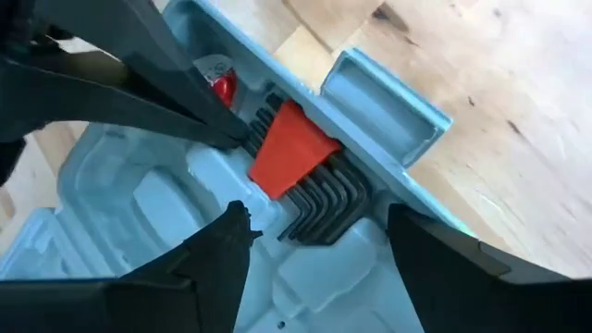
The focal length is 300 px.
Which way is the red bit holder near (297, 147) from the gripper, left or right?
left
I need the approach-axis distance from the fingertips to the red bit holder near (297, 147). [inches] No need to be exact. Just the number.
1
